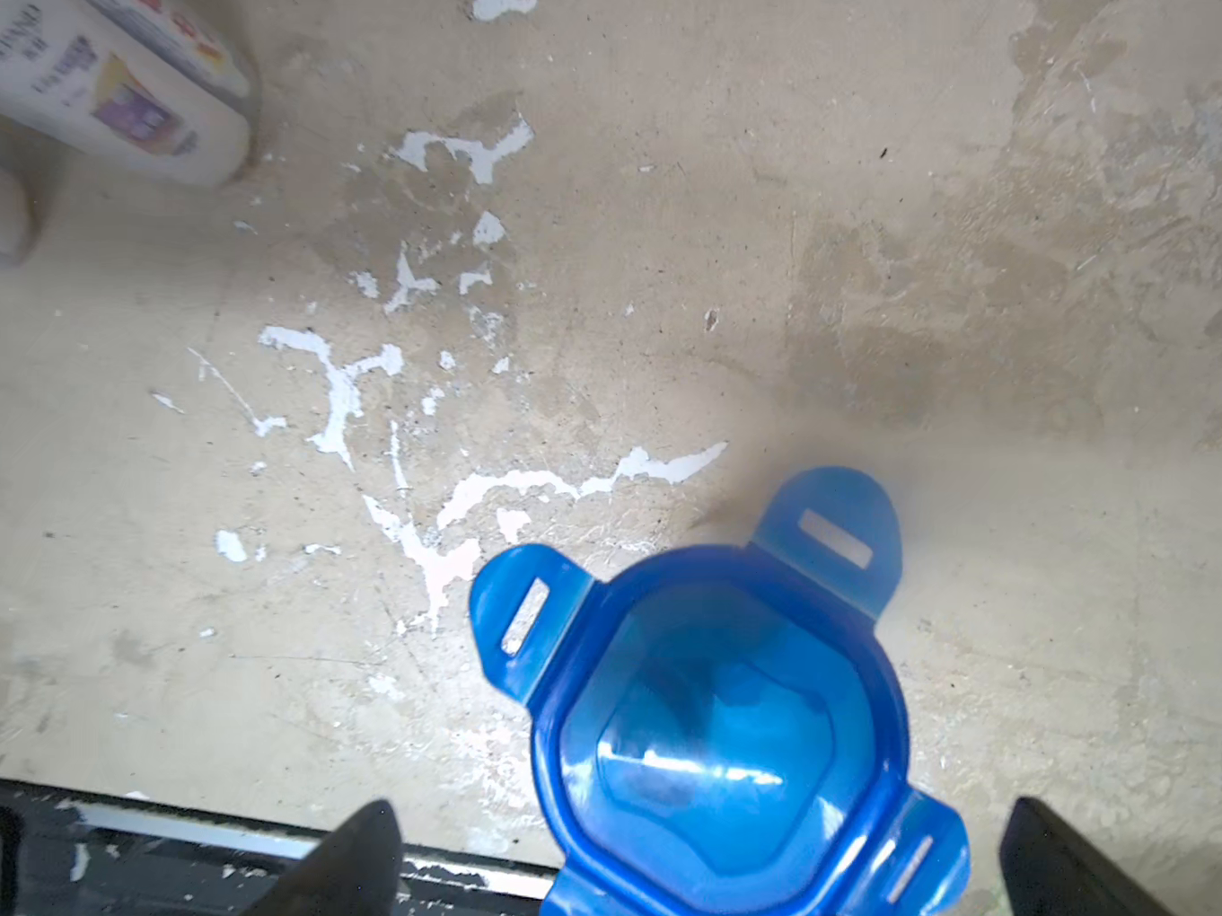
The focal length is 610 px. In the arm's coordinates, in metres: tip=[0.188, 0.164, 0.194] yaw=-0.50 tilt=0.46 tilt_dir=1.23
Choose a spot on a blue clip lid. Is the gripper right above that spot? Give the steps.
Blue clip lid: pixel (716, 738)
Going straight down, the gripper lands at: (714, 733)
Offset right in the image: about 0.000 m
Offset up in the image: about -0.001 m
Image right, in the arm's axes = (cos(yaw), sin(yaw)) = (cos(-0.50), sin(-0.50)) = (0.878, -0.479)
Image up, in the arm's axes = (-sin(yaw), cos(yaw)) = (0.479, 0.878)
Move = offset right * image right + offset up * image up = 0.000 * (0.878, -0.479) + (-0.001) * (0.479, 0.878) = (0.000, -0.001) m
Goal = tip + move = (0.188, 0.164) + (0.000, -0.001) = (0.188, 0.163) m
Distance to move = sqrt(0.000^2 + (-0.001)^2) = 0.001 m
Lined up (within 0.02 m)? 0.001 < 0.02, so yes
